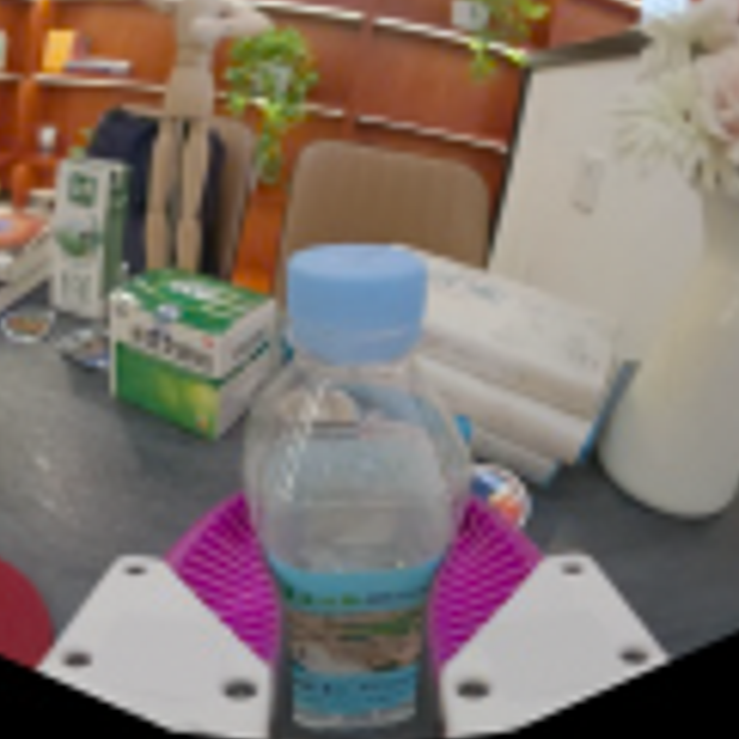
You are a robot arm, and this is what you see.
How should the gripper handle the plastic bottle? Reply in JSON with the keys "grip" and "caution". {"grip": "Hold it around the body with gentle, even pressure and keep it upright", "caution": "Avoid squeezing hard, since thin plastic can crumple"}
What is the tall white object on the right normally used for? Holding flowers.
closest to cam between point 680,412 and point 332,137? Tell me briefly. That's point 680,412.
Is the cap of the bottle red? No, it's light blue.
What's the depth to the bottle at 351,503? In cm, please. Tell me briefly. It's roughly 9.8 cm from the lens.
